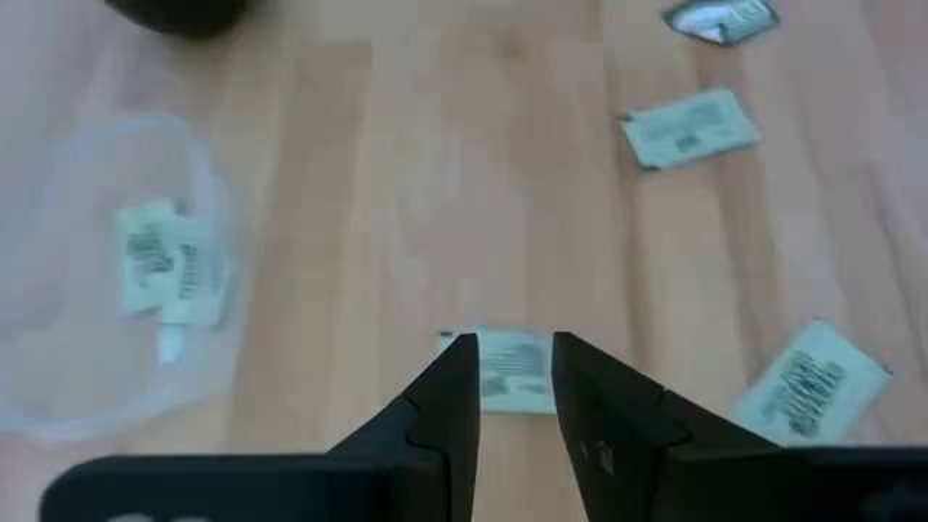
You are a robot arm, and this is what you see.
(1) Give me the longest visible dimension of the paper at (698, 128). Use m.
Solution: Somewhere around 0.061 meters.
